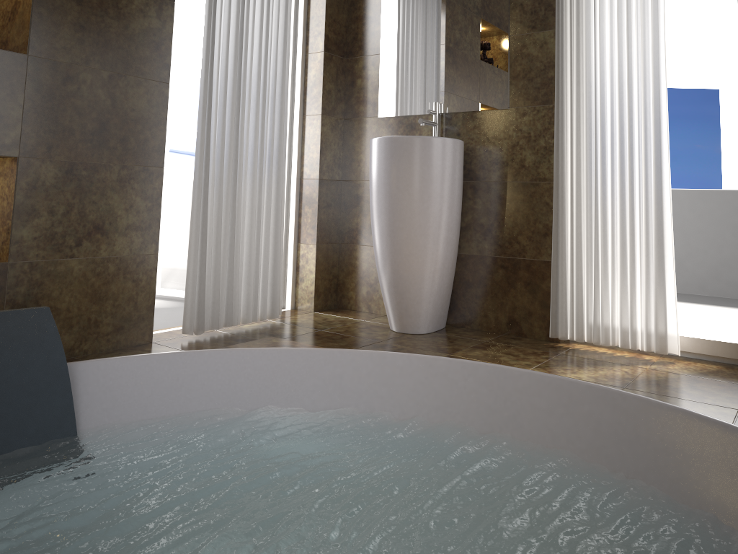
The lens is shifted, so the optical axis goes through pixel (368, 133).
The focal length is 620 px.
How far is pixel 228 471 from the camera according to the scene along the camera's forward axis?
1.19 m

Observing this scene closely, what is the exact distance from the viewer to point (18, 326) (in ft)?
4.49

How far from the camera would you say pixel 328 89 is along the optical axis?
3.51m

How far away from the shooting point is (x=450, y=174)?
2865 millimetres

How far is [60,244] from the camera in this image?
7.37ft

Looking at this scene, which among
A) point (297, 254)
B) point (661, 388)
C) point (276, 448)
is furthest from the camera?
point (297, 254)

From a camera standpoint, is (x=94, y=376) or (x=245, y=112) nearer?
(x=94, y=376)

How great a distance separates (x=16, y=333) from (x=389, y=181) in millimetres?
1741

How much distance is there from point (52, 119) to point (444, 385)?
165cm

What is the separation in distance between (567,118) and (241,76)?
1519mm

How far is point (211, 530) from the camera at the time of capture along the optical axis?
97 cm

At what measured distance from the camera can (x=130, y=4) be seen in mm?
2518

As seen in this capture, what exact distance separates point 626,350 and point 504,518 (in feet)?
6.16

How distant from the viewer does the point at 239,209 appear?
2.87 m

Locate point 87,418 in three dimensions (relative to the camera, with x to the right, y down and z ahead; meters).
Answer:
(-0.62, 0.63, 1.37)

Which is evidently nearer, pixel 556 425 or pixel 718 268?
pixel 556 425

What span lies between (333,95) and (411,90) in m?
0.48

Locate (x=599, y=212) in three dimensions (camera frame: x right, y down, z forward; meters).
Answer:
(1.01, 0.34, 2.71)

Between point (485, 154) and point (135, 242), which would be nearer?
point (135, 242)

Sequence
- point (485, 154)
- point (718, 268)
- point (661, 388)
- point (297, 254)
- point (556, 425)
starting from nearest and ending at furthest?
point (556, 425) → point (661, 388) → point (485, 154) → point (297, 254) → point (718, 268)

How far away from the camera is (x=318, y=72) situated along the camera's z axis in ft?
11.5

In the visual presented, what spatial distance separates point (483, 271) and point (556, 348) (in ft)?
1.63

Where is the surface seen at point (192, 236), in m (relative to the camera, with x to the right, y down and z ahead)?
(-0.75, 0.44, 2.66)
